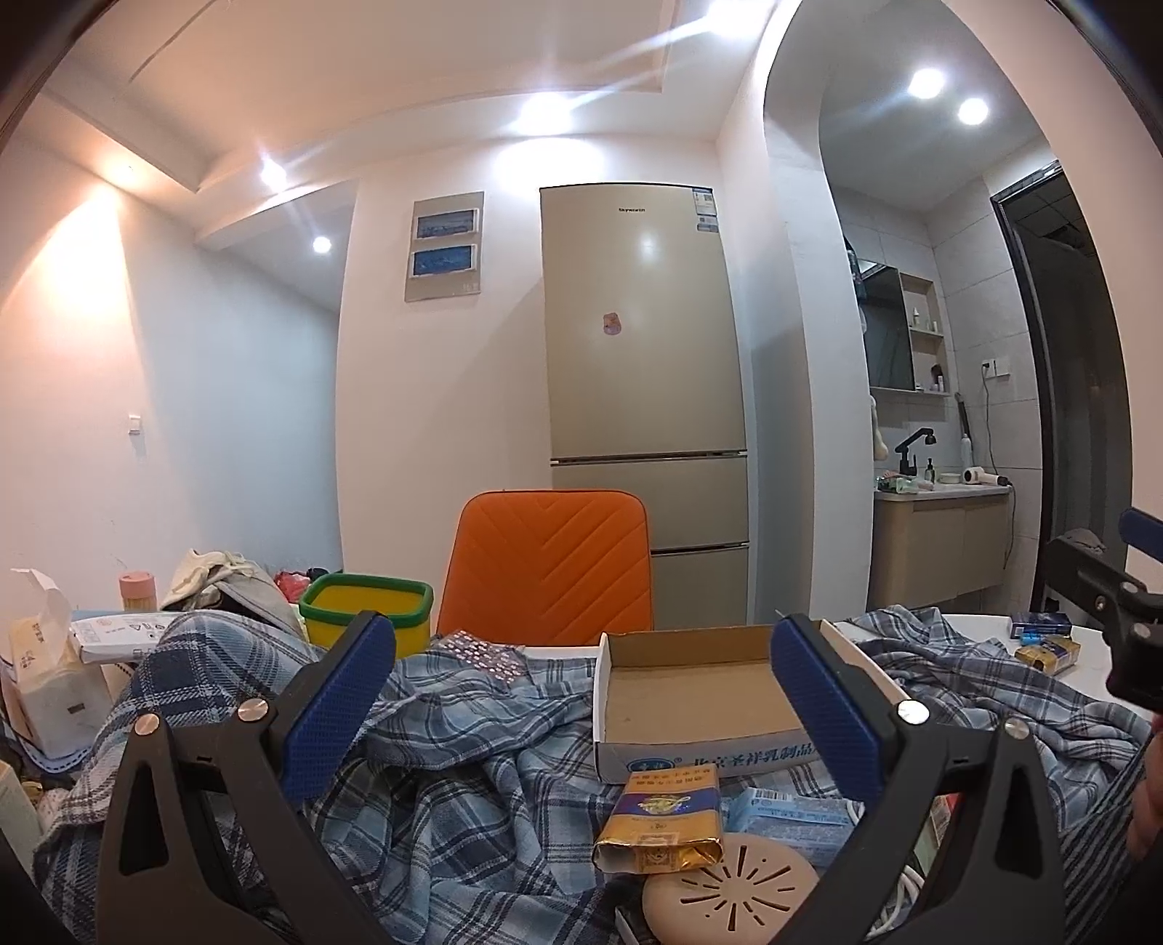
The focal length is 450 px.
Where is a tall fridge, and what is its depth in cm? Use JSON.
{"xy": [640, 320], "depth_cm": 111.1}
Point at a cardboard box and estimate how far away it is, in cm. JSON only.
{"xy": [676, 697], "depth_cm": 36.7}
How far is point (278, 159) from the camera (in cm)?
136.3
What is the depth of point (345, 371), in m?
1.623
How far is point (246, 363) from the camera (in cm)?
233.9
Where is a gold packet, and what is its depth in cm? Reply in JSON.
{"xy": [664, 825], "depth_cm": 15.9}
